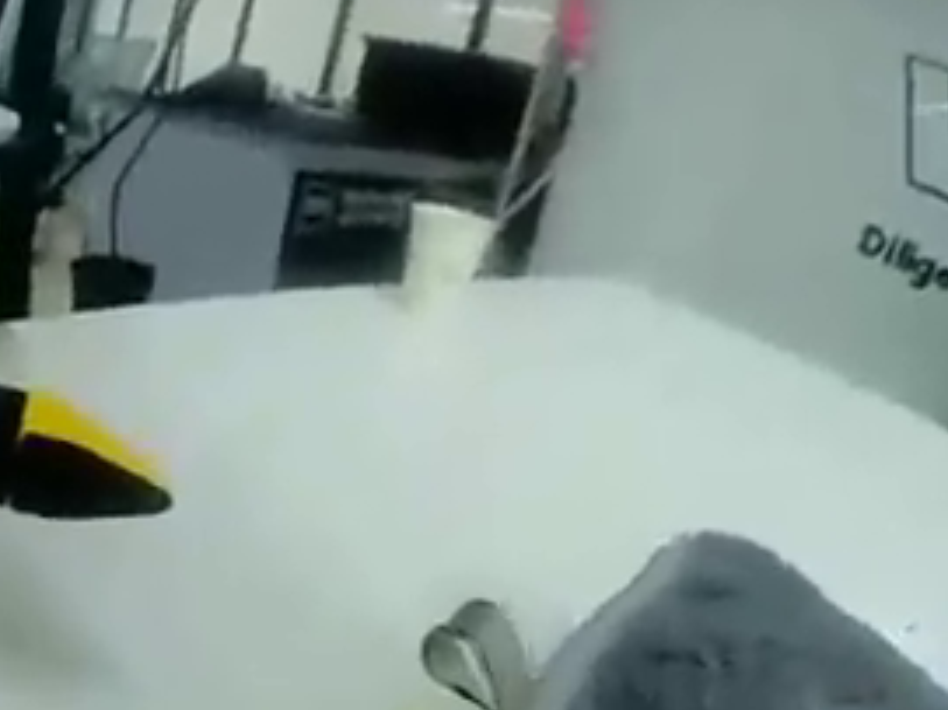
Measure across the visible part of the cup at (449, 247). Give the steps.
Real size ≈ 7.8 cm
Edge pixels: (442, 297), (456, 207)
Apparent size = sqrt((456 - 442)^2 + (297 - 207)^2) = 91 px
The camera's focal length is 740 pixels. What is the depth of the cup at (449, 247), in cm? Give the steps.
Distance from the camera = focal length * real size / apparent size = 740 * 7.8 / 91 = 63.4 cm
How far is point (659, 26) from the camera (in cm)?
239.6
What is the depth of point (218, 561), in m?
0.268
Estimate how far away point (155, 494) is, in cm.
19.5
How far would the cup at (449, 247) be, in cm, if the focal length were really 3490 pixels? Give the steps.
Distance from the camera = focal length * real size / apparent size = 3490 * 7.8 / 91 = 299.1 cm
